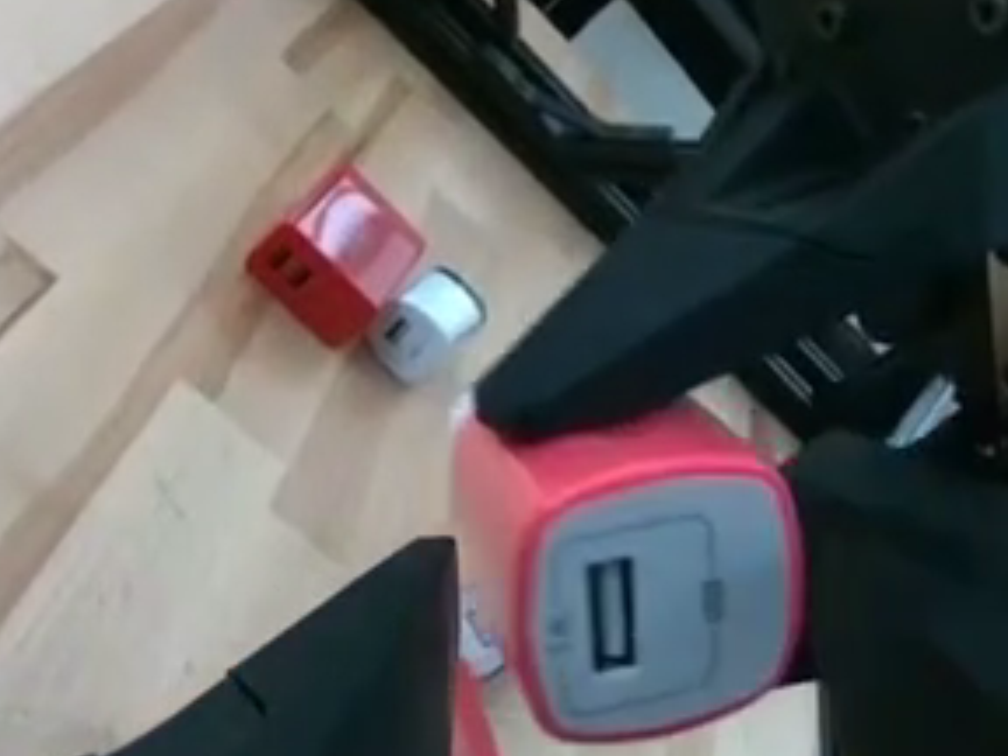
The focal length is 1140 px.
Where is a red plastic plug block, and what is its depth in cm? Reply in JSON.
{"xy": [334, 260], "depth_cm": 38.5}
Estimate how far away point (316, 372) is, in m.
0.389
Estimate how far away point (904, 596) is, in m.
0.090
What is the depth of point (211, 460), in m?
0.334
